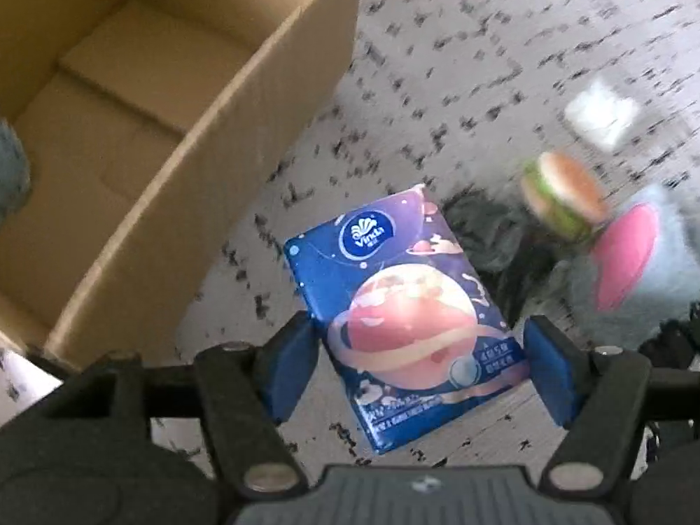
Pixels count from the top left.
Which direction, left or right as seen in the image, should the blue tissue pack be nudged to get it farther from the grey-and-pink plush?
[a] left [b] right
a
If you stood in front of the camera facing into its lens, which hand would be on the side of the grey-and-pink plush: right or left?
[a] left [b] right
a
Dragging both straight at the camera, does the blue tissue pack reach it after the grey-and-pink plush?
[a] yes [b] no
b
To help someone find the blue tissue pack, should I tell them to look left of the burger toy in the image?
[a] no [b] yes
b
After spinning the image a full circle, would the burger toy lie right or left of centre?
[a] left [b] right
b
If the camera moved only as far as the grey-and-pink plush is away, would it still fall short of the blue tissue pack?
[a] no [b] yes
a
